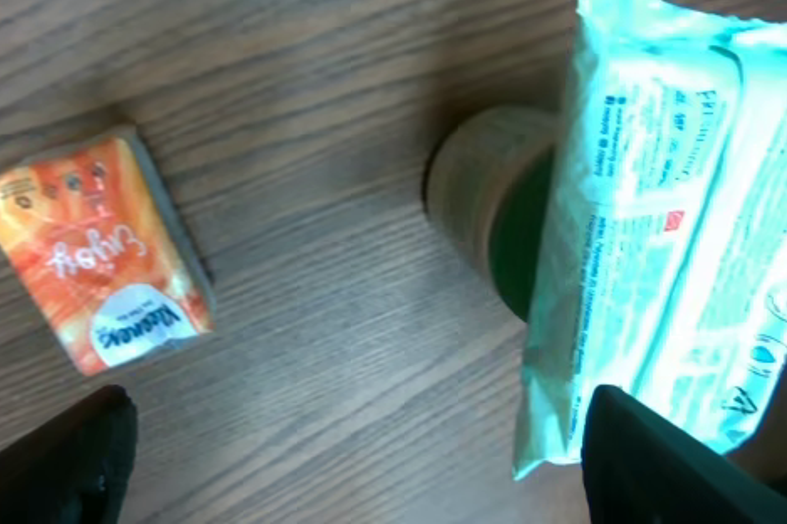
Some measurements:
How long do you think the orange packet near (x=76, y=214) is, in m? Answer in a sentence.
Tip to tip, the orange packet near (x=76, y=214) measures about 0.075 m.
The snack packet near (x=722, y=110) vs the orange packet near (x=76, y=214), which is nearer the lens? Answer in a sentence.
Depth-wise, of the snack packet near (x=722, y=110) and the orange packet near (x=76, y=214), the nearer is the snack packet.
